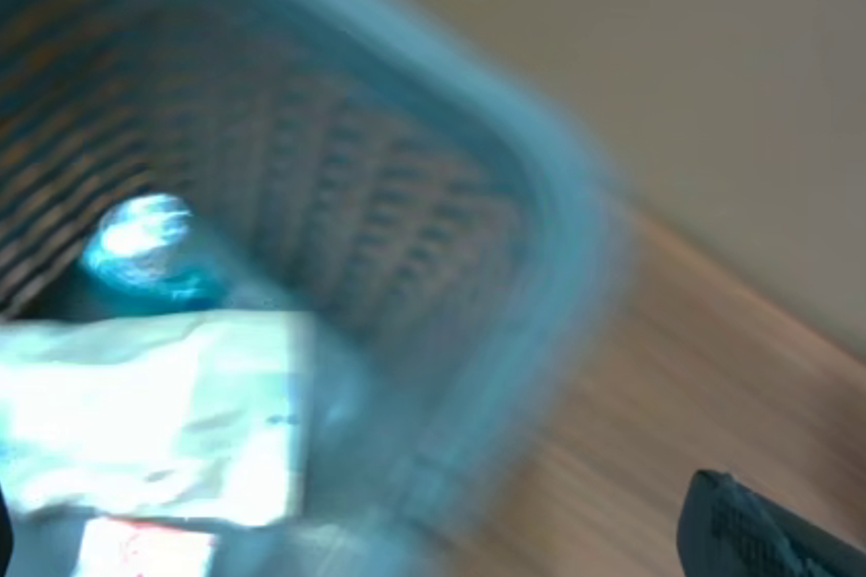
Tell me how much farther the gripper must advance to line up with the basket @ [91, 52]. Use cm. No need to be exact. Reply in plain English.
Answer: Looking down the gripper's axis, the fingertips are behind the basket by 30 centimetres.
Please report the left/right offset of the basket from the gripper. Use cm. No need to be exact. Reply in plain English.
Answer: The lateral shift required before the jaws line up with the basket is 14 centimetres left.
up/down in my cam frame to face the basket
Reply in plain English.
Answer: For the jaws to point directly at the basket, the camera frame direction is up.
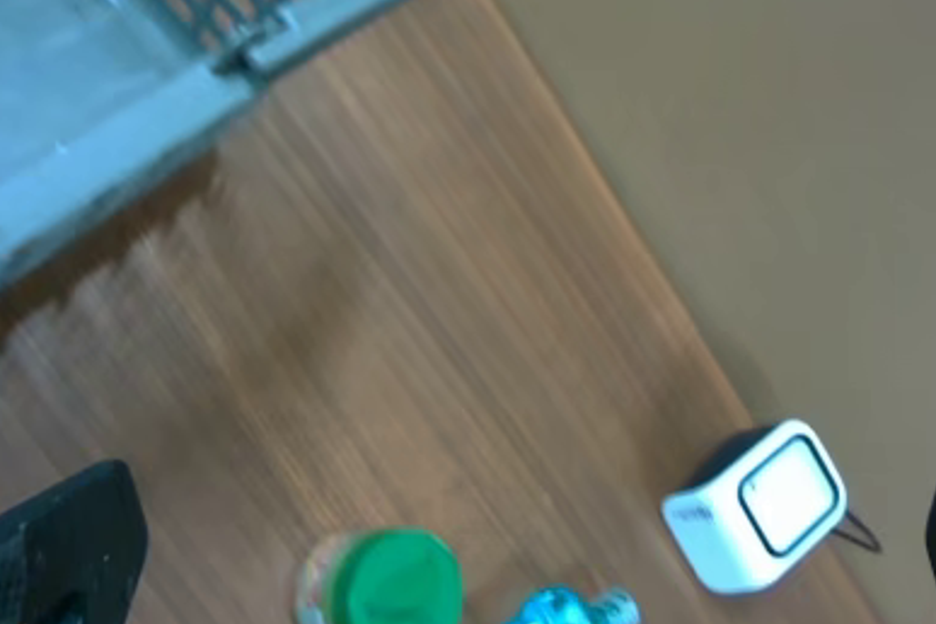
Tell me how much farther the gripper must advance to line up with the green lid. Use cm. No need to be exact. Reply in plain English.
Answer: Looking down the gripper's axis, the fingertips are behind the green lid by 21 centimetres.
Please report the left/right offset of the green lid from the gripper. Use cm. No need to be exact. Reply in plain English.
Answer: The lateral shift required before the jaws line up with the green lid is 7 centimetres left.
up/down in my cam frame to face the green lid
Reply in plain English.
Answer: For the jaws to point directly at the green lid, the camera frame direction is down.
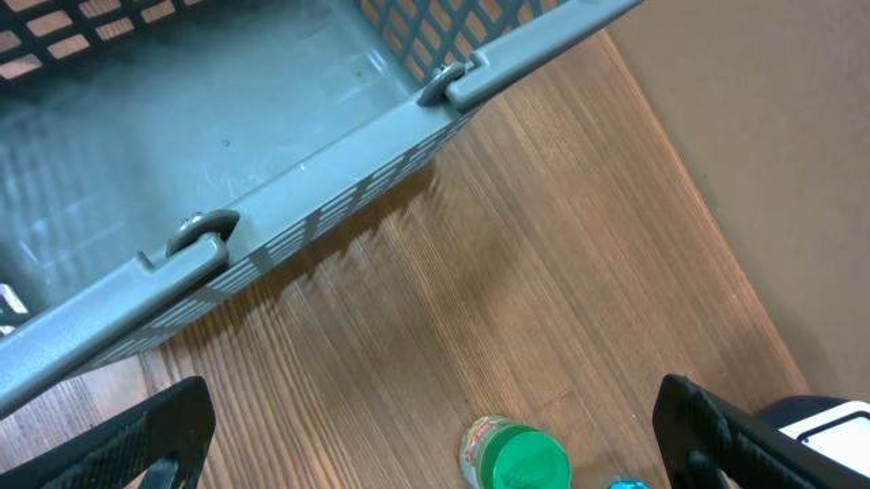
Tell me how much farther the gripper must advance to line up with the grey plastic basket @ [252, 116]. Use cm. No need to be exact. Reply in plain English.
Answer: Looking down the gripper's axis, the fingertips are behind the grey plastic basket by 33 centimetres.
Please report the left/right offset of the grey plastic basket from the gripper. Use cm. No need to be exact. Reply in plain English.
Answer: The lateral shift required before the jaws line up with the grey plastic basket is 16 centimetres left.
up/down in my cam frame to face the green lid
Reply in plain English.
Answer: For the jaws to point directly at the green lid, the camera frame direction is down.
